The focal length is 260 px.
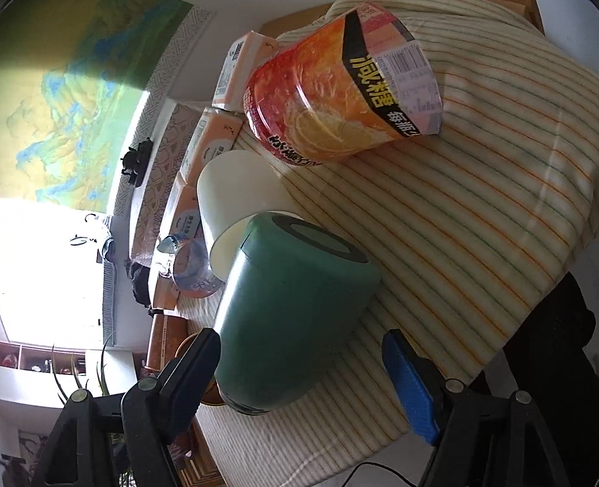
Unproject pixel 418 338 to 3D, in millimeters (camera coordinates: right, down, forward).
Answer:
(66, 52, 127)

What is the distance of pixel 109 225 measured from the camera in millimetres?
1497

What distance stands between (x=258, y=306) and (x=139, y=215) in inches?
42.18

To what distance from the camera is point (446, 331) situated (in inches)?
4.55

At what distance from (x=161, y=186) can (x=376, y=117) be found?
3.402ft

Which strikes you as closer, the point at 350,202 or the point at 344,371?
the point at 344,371

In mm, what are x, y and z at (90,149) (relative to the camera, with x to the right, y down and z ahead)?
(-1296, -616, 1152)

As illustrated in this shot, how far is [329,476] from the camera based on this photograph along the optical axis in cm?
14.3

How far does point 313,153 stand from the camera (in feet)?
0.478

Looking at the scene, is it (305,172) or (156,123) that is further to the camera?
(156,123)

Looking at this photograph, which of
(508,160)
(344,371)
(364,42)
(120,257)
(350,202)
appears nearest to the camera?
(364,42)

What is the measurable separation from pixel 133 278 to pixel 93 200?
634mm

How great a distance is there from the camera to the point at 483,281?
0.349ft

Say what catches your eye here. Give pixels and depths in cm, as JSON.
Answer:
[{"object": "red tea jar", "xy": [341, 88], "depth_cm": 9.8}]

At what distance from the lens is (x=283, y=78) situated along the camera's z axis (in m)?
0.115

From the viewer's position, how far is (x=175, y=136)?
0.853 metres

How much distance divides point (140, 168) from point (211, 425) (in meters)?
1.147

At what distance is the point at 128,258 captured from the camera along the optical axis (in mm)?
1674
